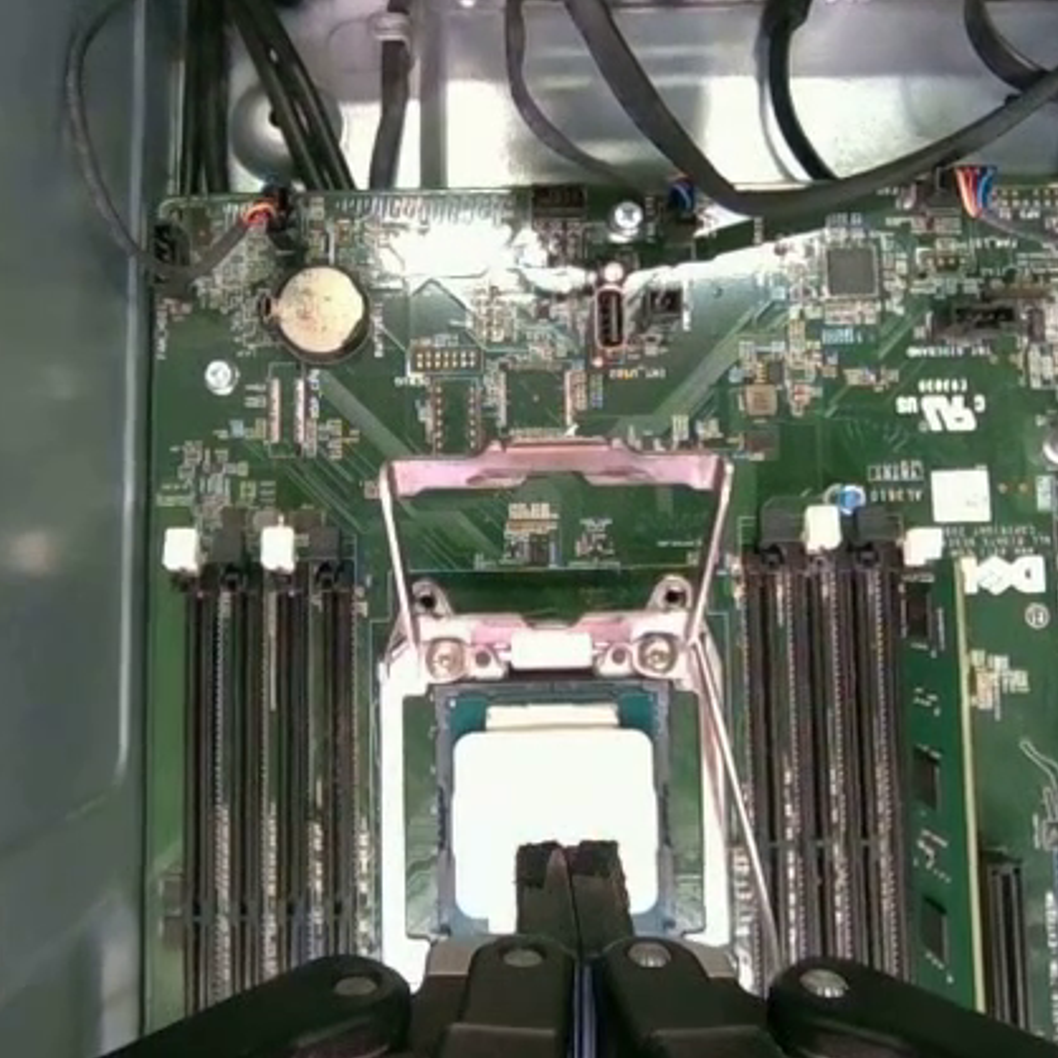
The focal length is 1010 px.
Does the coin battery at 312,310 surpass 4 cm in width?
No
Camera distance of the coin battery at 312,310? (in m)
0.228 m
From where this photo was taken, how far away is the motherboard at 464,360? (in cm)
23.3 cm
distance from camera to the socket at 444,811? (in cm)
22.0 cm
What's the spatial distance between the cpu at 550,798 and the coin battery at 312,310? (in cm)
12.0 cm
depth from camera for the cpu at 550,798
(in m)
0.214 m
